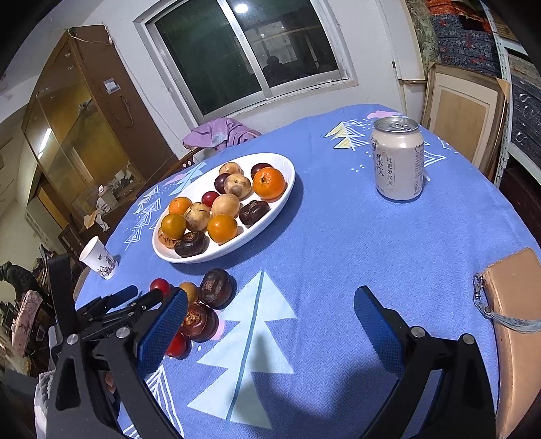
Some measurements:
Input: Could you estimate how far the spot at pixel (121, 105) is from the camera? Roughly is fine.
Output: Roughly 88 cm.
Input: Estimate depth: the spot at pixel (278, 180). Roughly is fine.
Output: Roughly 28 cm.
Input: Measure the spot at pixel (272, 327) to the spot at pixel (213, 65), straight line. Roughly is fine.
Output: Roughly 157 cm.
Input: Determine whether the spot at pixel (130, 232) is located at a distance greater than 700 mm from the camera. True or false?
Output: False.
